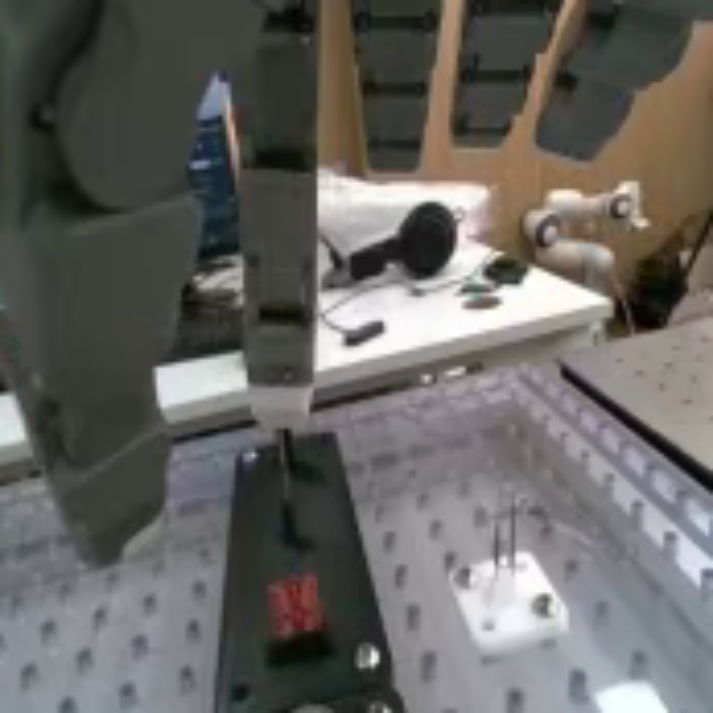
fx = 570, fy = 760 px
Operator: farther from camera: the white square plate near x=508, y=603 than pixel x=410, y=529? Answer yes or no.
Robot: No.
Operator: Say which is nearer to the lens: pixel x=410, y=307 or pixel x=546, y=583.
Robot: Pixel x=546, y=583.
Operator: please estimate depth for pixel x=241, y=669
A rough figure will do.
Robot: 23 centimeters.
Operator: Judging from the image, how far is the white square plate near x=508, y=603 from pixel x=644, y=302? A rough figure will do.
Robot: 309 centimeters.
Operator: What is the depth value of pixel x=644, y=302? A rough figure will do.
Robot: 295 centimeters.
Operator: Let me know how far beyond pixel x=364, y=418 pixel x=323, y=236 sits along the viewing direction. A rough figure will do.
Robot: 69 centimeters.
